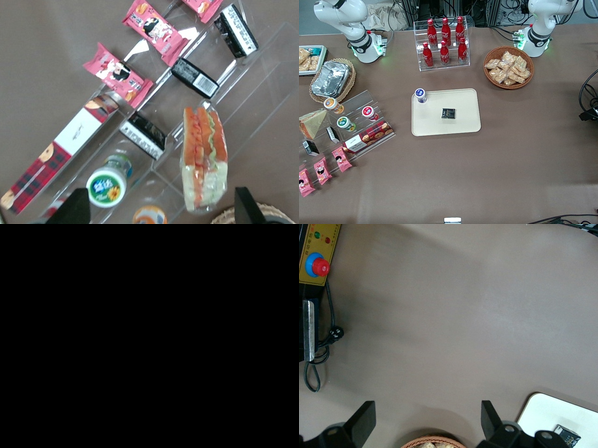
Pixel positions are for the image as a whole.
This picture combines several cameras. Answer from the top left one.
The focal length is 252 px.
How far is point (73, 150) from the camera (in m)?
0.407
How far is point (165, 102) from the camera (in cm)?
51.0
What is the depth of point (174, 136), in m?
0.513
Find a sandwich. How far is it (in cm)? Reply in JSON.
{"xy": [204, 158], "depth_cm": 27.3}
